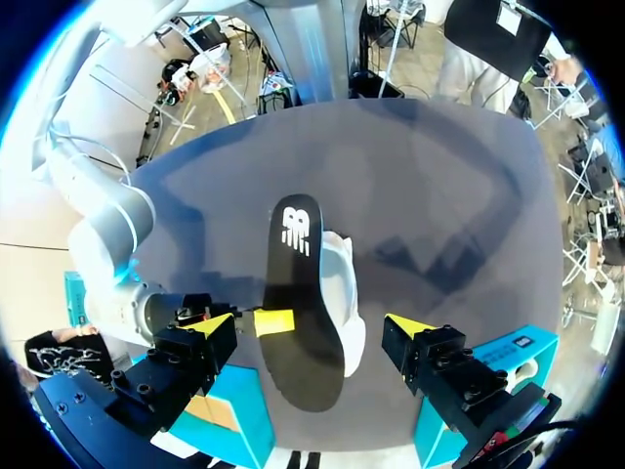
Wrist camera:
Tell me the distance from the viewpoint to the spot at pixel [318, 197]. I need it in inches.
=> Maybe 16.7 inches.
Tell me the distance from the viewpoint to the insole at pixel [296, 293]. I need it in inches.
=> Maybe 7.1 inches.
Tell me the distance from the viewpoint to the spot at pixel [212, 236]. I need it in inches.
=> Maybe 18.3 inches.
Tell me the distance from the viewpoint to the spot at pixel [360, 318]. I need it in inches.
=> Maybe 15.3 inches.
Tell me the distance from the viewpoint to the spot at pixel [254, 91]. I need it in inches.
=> Maybe 53.5 inches.
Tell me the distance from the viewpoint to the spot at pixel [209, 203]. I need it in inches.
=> Maybe 18.6 inches.
